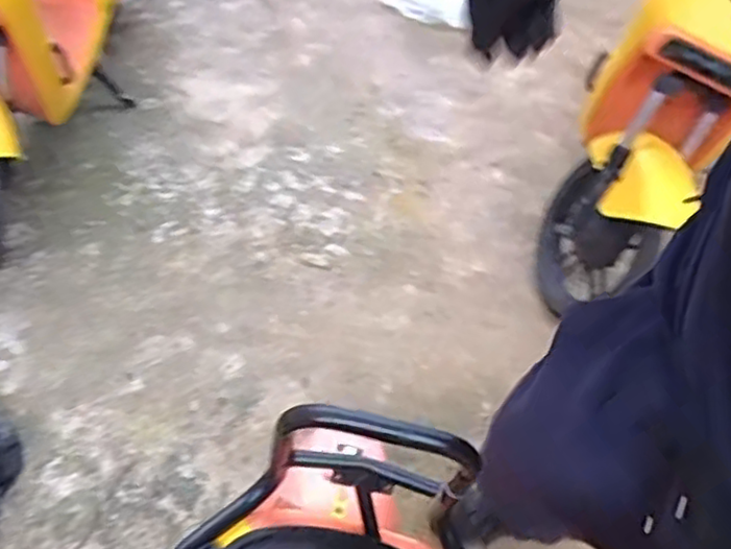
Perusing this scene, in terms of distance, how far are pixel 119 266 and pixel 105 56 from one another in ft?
3.201

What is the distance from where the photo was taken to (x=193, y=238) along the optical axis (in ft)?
6.381

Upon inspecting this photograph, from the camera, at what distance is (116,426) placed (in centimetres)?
149.4

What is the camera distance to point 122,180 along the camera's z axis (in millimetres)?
2107

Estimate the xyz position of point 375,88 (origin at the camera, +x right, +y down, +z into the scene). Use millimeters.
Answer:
(34, -630, 2487)

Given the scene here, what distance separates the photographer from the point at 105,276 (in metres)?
1.835

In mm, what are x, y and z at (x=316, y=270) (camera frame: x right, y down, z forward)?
(-129, -5, 1832)

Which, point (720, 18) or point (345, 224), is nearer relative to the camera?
point (720, 18)

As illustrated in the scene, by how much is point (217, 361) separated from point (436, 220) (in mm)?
743

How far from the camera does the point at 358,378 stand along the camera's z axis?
1.583 m

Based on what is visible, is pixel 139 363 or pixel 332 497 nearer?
pixel 332 497

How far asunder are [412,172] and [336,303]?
58.0cm

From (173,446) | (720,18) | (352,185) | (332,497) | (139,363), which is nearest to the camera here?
(332,497)

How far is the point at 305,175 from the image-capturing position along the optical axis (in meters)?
2.154

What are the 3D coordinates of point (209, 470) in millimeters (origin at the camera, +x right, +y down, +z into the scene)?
(-326, 408, 1419)

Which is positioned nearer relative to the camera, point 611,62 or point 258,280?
point 611,62

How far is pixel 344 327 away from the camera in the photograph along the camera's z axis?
66.60 inches

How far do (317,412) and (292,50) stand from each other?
235.0 cm

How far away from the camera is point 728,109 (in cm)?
147.3

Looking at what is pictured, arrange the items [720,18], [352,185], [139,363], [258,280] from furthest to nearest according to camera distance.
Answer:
[352,185] > [258,280] > [139,363] > [720,18]

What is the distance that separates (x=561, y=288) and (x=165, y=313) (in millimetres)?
968

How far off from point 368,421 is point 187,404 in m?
1.089

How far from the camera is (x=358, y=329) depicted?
169.5 cm
